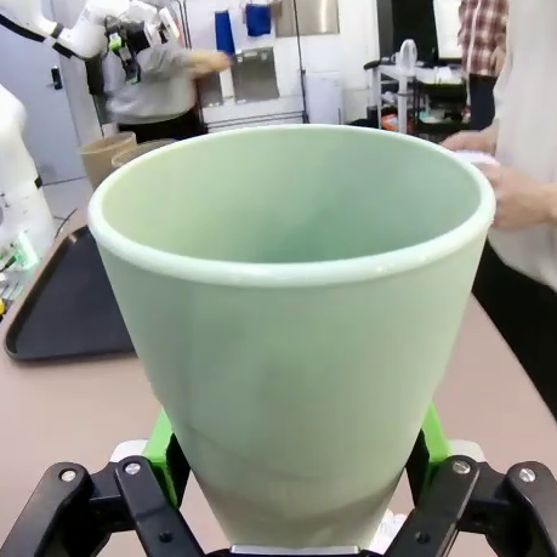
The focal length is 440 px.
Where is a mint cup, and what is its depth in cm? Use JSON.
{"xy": [371, 238], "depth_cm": 12.2}
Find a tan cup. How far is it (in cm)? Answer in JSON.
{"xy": [98, 153], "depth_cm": 54.4}
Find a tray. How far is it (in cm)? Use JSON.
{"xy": [69, 319], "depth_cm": 49.5}
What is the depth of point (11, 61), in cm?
311.2
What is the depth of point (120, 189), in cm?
9.0
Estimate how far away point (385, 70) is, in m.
3.052
